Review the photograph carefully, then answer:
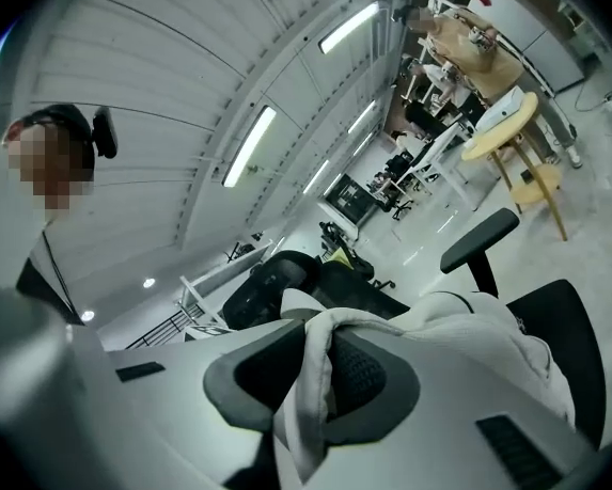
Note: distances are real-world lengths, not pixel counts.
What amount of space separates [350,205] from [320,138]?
7.619 feet

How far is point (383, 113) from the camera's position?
439.8 cm

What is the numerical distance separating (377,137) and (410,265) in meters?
5.03

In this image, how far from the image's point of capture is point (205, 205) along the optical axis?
100.84 inches

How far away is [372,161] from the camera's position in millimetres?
4991

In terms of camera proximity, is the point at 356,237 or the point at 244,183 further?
the point at 356,237

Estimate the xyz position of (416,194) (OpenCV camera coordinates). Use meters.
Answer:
(2.988, -1.374, 3.753)

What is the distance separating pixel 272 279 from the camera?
0.51 m

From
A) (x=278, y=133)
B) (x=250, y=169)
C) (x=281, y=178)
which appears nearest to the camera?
(x=250, y=169)

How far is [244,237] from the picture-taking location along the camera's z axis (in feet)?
12.35

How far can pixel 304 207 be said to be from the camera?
5129 mm

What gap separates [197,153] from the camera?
1703mm

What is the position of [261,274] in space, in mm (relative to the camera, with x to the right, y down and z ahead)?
(-148, 98, 520)

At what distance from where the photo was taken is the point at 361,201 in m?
5.05

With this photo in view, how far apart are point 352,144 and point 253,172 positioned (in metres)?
4.22

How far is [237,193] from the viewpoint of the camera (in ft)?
10.14

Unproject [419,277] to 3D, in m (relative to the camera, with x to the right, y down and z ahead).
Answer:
(1.278, 0.368, 1.575)

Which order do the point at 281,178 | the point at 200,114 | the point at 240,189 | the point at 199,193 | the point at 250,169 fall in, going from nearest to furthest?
the point at 200,114, the point at 199,193, the point at 250,169, the point at 240,189, the point at 281,178

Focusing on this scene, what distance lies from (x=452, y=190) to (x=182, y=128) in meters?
3.89

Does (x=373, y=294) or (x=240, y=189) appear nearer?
(x=373, y=294)

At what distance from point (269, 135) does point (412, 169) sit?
2.38 metres

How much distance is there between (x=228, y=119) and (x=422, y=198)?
4034 mm

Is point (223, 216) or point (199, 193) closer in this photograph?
point (199, 193)
